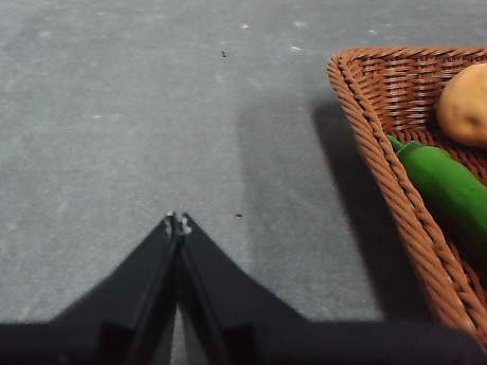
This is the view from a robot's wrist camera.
Which way, left or right, would I slide the gripper in a photo edit to move it away from the green pepper at (x=467, y=208)?
Left.
To shove the yellow-brown potato toward the middle of the image, which side of it do you press on, left or right?
Right.
In the camera's view, shifting the gripper which way, left or right, would narrow the sideways gap to the yellow-brown potato?
Right.
